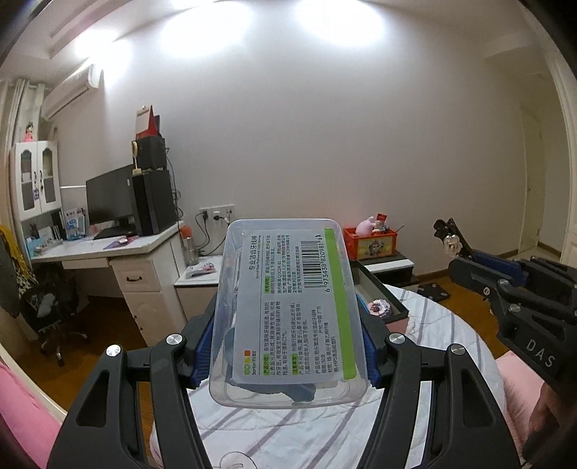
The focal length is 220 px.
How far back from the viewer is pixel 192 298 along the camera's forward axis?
1187mm

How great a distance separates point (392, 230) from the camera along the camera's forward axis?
4.573ft

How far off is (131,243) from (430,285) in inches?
86.53

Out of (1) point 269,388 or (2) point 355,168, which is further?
(2) point 355,168

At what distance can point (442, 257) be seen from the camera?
1650 millimetres

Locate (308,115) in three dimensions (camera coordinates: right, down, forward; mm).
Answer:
(163, -793, 1293)

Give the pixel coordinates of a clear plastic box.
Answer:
(288, 309)

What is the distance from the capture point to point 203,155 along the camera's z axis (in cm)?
133.0

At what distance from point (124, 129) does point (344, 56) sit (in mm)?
1721

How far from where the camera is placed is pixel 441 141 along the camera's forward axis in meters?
1.362

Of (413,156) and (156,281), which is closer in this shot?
(156,281)

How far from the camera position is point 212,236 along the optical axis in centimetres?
147.0

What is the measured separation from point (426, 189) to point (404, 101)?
0.714m

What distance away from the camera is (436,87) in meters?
1.214

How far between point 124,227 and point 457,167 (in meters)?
2.702

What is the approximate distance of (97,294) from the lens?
5.392 feet

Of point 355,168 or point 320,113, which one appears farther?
point 355,168

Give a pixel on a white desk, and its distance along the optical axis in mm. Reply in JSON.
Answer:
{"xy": [140, 267], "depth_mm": 959}

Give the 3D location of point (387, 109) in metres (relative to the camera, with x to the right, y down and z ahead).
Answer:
(0.753, -0.931, 1.289)
